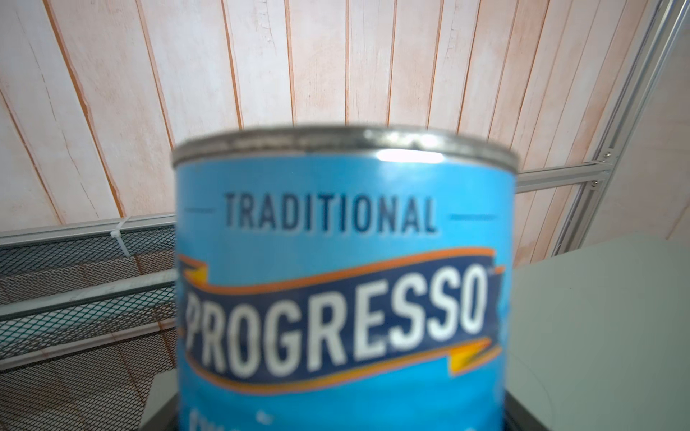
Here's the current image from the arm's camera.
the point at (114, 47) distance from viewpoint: 22.3 cm
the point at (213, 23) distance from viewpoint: 24.5 cm
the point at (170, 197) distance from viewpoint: 28.2 cm
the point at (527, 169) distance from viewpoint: 50.3 cm
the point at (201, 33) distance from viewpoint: 24.4 cm
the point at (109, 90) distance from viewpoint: 23.2 cm
